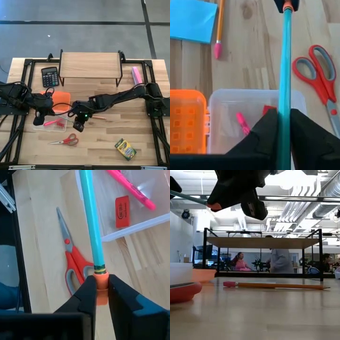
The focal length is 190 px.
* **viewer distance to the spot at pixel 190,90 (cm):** 25.6
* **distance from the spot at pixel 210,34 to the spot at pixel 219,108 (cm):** 12.5
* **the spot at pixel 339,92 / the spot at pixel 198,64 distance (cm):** 24.3
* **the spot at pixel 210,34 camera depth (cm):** 31.2
